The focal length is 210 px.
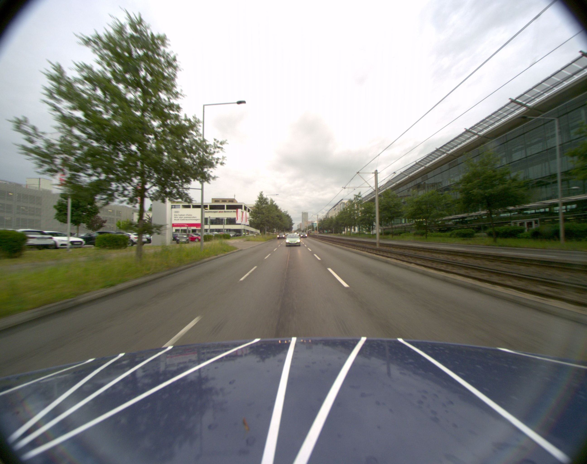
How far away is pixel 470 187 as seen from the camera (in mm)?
22057

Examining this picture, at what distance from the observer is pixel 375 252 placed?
16959 millimetres

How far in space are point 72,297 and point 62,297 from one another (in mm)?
269

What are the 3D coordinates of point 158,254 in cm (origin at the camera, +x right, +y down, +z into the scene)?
(-734, 111, 1111)

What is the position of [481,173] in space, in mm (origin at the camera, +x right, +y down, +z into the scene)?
(20508, -6644, 22619)

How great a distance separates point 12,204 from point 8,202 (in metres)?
0.68

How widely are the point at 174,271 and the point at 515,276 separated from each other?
13.0 meters

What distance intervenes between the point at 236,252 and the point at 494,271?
1628cm

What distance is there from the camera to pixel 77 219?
18.3m

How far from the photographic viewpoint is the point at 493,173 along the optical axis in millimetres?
20485

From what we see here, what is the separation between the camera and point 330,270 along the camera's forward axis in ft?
29.3

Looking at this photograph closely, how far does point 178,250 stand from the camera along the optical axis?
13.3 meters

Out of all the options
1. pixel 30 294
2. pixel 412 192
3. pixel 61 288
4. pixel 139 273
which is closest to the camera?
pixel 30 294

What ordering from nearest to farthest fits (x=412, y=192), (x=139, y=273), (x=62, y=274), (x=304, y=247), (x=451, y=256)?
(x=62, y=274) < (x=139, y=273) < (x=451, y=256) < (x=304, y=247) < (x=412, y=192)

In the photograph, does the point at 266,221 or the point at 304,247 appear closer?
the point at 304,247

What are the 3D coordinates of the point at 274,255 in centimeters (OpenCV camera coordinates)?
(-151, 160, 1544)

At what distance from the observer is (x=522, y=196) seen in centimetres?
1985

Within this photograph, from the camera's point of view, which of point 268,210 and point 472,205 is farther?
point 268,210

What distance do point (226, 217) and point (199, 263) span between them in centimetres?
6465

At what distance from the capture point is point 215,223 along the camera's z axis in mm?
72122

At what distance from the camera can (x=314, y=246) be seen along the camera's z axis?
77.5 ft

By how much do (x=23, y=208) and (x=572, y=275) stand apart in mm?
79518

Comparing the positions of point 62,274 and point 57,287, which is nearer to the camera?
point 57,287
